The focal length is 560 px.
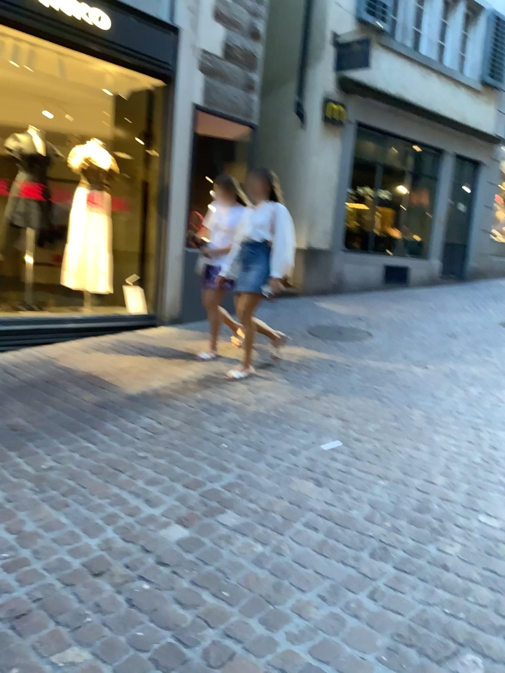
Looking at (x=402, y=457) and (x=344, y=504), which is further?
(x=402, y=457)

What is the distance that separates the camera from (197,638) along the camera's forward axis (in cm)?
162

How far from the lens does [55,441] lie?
2.98 metres

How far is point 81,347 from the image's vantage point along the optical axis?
15.9 feet

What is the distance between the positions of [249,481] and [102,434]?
968mm

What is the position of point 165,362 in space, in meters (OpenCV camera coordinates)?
(-0.69, 0.27, 4.48)

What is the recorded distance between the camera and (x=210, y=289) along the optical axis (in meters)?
4.83

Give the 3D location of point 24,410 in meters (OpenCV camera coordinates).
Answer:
(-1.39, 0.49, 3.41)

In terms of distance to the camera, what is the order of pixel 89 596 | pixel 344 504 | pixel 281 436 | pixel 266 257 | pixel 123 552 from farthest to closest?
pixel 266 257 → pixel 281 436 → pixel 344 504 → pixel 123 552 → pixel 89 596

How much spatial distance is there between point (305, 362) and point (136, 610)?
300 cm

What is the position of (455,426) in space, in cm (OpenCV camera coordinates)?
(119, 57, 328)

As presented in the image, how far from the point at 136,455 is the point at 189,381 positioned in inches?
48.5

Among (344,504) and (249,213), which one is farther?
(249,213)

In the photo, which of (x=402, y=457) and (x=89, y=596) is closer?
(x=89, y=596)

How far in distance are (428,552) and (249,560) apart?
2.17 feet

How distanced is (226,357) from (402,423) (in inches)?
69.8

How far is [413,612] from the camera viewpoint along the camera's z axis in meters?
1.74

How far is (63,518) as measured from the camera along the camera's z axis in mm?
2250

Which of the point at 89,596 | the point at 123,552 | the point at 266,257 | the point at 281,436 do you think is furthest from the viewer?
the point at 266,257

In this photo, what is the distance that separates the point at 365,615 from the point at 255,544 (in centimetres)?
50

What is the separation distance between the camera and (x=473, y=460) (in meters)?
2.83

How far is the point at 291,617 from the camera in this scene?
67.3 inches

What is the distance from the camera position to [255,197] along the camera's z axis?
434 cm
